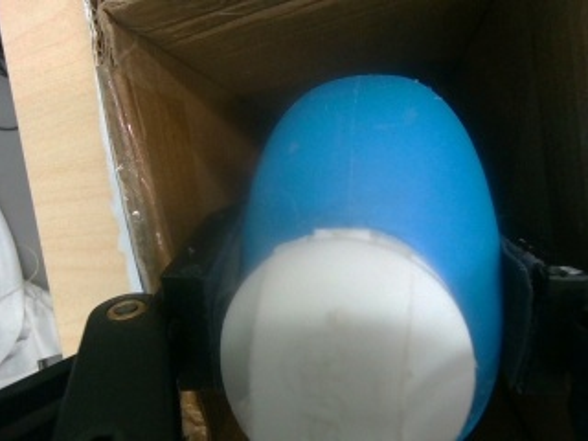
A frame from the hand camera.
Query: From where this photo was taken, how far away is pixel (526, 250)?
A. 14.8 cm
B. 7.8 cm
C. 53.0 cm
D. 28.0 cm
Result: B
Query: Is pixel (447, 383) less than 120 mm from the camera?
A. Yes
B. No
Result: A
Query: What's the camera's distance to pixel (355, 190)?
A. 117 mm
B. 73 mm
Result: B
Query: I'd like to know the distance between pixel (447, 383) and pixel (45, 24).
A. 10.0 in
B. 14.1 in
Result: B
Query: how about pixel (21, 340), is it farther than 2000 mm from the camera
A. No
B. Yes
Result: A
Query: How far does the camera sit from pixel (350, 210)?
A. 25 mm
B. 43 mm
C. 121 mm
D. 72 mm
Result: D
